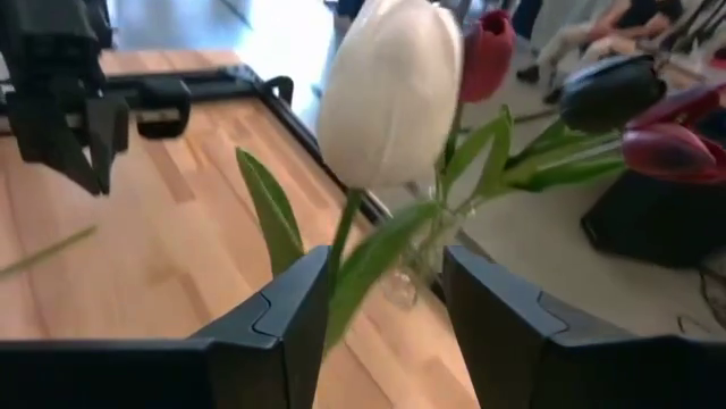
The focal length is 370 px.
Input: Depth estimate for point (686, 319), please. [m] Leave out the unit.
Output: 1.828
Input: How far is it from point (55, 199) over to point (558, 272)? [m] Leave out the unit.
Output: 1.970
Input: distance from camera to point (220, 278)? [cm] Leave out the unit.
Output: 38.2
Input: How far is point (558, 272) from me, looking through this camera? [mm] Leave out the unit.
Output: 1821
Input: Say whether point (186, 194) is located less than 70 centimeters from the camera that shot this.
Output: Yes
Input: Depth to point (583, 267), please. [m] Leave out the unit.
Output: 1.897
